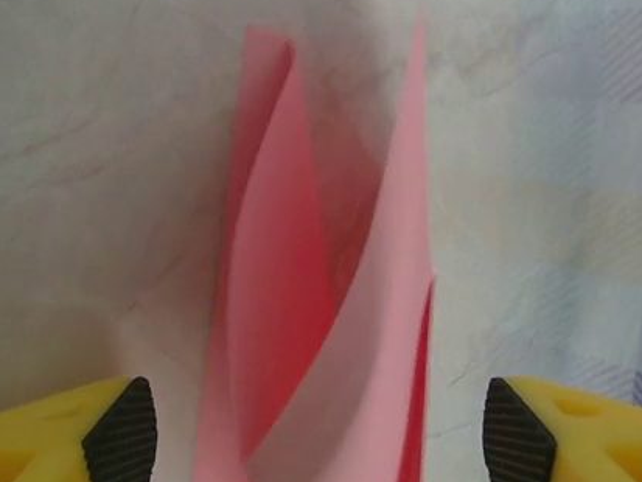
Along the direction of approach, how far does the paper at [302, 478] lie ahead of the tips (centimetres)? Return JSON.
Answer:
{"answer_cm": 0.9}
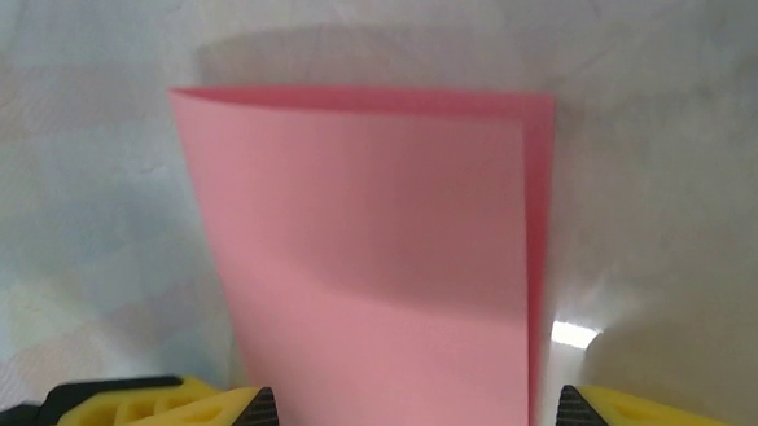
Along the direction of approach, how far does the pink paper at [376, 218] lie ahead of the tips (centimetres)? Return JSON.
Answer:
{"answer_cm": 2.9}
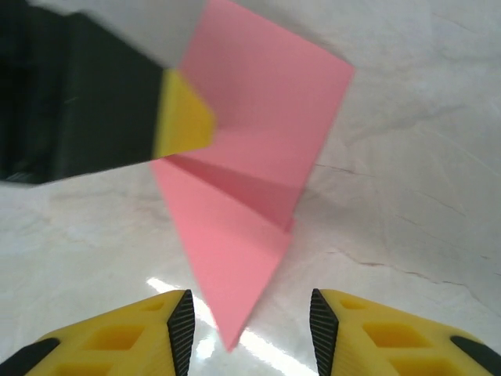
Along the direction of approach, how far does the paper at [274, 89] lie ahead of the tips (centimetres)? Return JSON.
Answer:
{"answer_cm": 14.1}
